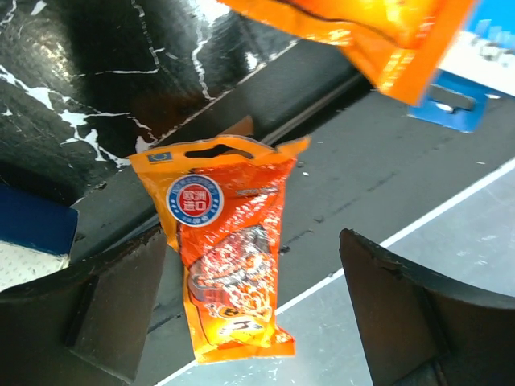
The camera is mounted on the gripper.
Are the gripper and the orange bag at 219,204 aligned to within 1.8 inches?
Yes
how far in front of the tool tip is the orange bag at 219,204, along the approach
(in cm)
0.8 centimetres
